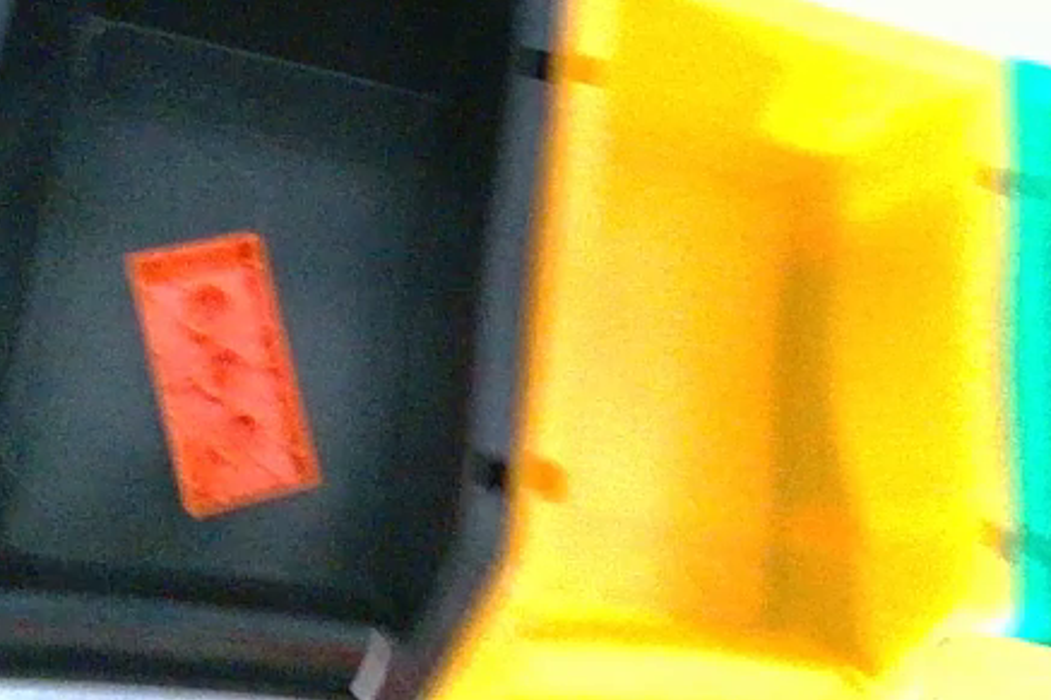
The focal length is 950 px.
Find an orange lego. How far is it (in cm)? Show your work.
Location: (220, 359)
Opposite edges: (191, 244), (254, 501)
Size in pixels = √((254 - 191)² + (501 - 244)²) = 265 px
Actual size ≈ 6.6 cm
Depth = focal length · actual size / size in pixels = 950 · 6.6 / 265 = 23.7 cm
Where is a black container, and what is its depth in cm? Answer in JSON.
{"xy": [220, 34], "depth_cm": 26.3}
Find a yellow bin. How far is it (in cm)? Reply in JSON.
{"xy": [758, 479], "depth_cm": 28.7}
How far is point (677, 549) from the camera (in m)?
0.28
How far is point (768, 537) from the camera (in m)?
0.28
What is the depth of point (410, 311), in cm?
26.4
